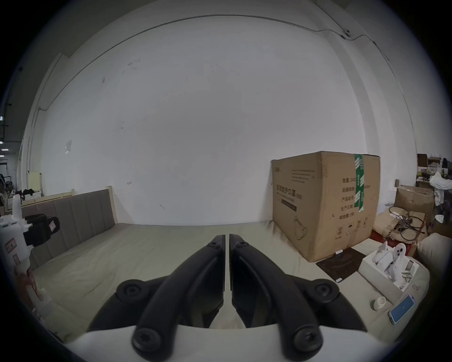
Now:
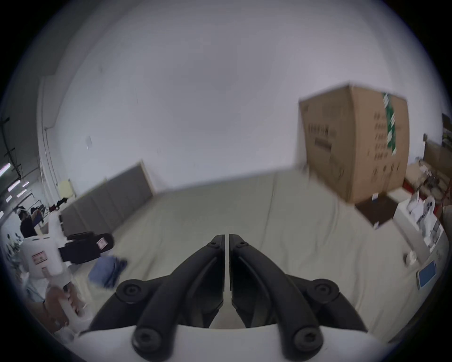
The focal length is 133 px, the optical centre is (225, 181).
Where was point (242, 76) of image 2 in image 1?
[223, 129]
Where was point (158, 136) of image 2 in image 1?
[132, 167]
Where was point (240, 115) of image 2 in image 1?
[213, 166]
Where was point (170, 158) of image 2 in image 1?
[139, 193]
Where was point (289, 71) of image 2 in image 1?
[268, 130]
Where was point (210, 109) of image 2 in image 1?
[187, 154]
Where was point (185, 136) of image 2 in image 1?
[157, 176]
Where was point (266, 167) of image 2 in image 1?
[231, 220]
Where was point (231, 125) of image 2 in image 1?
[203, 174]
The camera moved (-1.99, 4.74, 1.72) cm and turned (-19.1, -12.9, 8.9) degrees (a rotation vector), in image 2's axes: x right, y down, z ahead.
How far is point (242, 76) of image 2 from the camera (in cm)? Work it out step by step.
Match in image 1: (223, 129)
Lens distortion: too large to triangulate
Estimated depth ≈ 78.2 cm
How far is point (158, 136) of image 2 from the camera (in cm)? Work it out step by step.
Match in image 1: (132, 167)
Lens distortion: too large to triangulate
Estimated depth ≈ 107.3 cm
